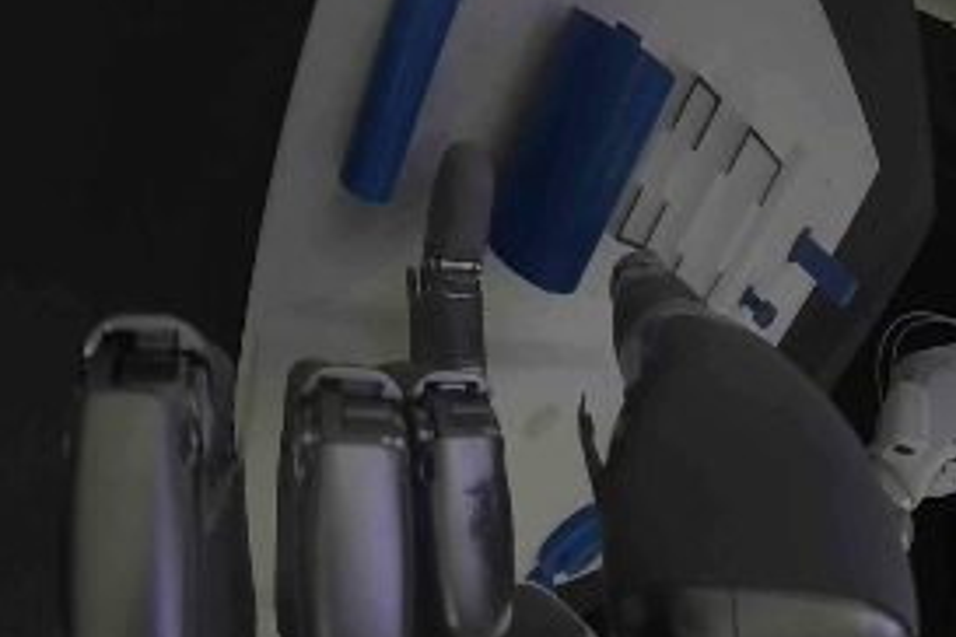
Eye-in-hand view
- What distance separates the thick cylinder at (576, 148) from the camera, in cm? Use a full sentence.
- The camera sees the thick cylinder at (576, 148) at a depth of 11.9cm.
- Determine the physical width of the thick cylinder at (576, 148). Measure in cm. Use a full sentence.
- The thick cylinder at (576, 148) is roughly 3.3cm across.
